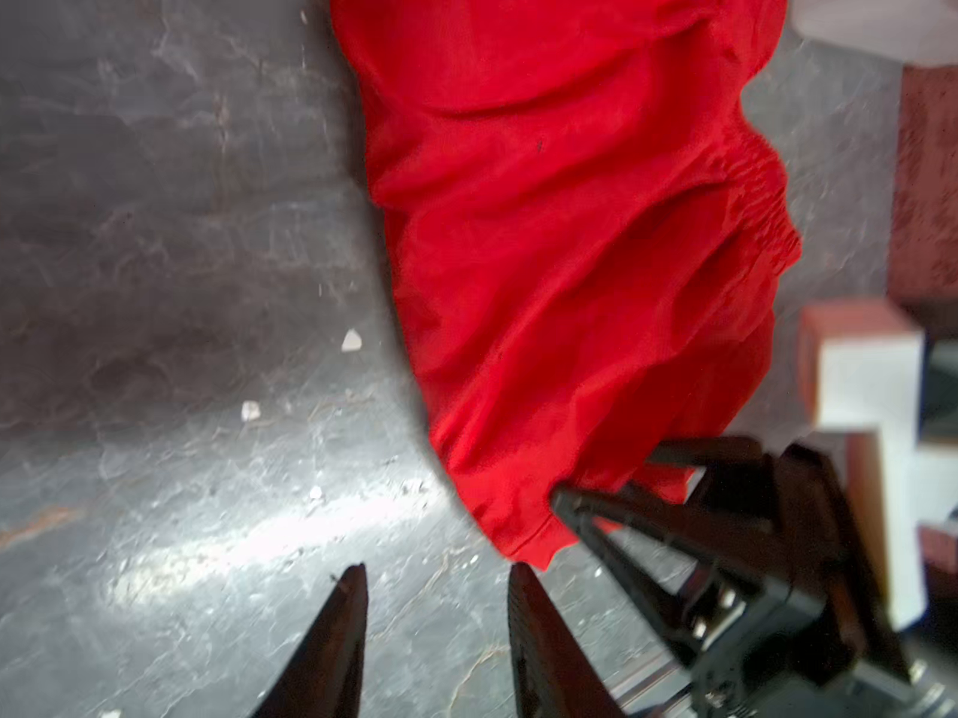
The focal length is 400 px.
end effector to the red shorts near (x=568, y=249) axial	4 inches.
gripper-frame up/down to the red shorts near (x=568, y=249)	Up 2 inches.
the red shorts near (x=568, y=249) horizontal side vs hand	Right.
